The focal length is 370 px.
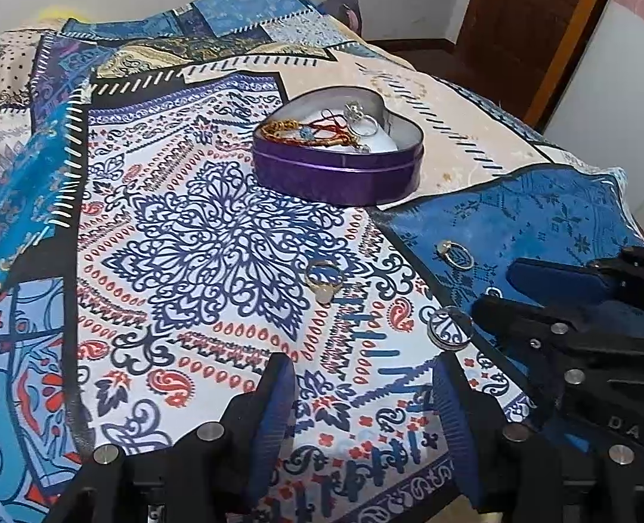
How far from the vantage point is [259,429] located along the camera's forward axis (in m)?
0.08

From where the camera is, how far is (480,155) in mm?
249

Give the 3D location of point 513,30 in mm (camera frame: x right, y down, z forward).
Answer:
(968, -1244, 1458)

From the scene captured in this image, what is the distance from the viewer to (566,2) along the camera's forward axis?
1.10 m

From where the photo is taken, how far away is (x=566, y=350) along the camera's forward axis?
0.345 feet

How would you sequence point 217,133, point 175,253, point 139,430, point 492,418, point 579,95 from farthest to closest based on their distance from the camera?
point 579,95
point 217,133
point 175,253
point 139,430
point 492,418

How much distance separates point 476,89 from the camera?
1.69 meters

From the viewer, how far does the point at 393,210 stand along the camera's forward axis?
8.16 inches

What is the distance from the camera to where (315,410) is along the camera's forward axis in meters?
0.13

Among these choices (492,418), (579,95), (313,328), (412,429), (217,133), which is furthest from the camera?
(579,95)

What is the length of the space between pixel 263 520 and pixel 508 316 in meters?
0.13

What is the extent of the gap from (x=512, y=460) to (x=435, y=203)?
0.17 m

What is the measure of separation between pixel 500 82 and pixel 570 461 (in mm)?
2155

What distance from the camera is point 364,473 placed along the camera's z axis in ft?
0.36

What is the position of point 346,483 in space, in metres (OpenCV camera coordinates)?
(0.006, 0.074, 0.106)

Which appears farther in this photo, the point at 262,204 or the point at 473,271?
the point at 262,204

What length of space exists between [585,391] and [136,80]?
0.36 meters

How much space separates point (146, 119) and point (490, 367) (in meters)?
0.28

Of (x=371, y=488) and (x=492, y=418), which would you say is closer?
(x=492, y=418)

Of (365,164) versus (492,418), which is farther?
(365,164)

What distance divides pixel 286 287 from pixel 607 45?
123.4 centimetres

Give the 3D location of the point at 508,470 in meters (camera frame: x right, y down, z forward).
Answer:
(0.037, 0.043, 0.059)

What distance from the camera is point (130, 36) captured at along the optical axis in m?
0.56
